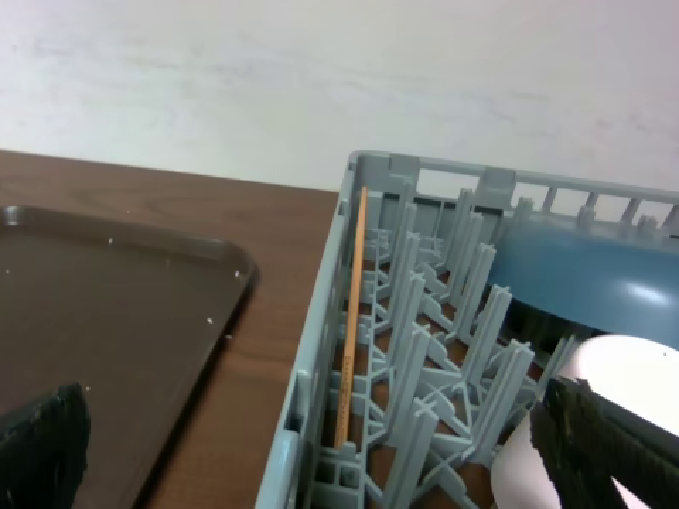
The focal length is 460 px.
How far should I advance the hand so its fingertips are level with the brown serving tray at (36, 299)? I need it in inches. Roughly 9.9 in.
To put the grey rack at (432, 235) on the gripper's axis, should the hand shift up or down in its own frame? Down.
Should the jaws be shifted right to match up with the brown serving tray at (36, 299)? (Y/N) N.
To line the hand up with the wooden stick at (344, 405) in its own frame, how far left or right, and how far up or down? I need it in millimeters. 24 mm to the right, 135 mm down.
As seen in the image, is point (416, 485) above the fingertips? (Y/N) N.
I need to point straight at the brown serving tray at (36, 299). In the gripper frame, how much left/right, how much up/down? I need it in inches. 8.7 in to the left, 4.7 in down.
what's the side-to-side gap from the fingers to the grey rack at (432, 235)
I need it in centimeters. 13.5 cm to the right.
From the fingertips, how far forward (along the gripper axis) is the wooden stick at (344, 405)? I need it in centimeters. Roughly 15.0 cm.
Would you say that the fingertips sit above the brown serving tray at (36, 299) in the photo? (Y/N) N.
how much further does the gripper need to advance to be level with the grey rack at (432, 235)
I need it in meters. Roughly 0.387 m.
